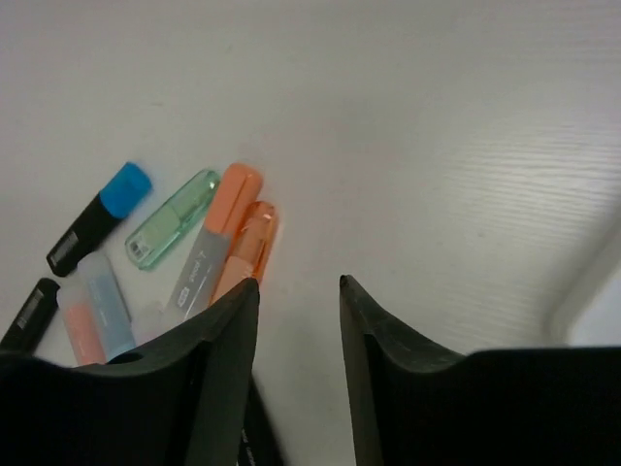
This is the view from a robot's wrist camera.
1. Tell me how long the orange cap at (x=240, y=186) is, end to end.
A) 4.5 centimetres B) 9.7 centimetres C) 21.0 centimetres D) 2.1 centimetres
A
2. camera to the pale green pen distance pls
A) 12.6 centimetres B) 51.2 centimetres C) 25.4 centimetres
C
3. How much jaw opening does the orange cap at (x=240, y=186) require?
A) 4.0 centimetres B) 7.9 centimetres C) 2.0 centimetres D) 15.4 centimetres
C
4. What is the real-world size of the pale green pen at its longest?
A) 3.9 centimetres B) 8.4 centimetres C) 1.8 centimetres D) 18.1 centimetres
B
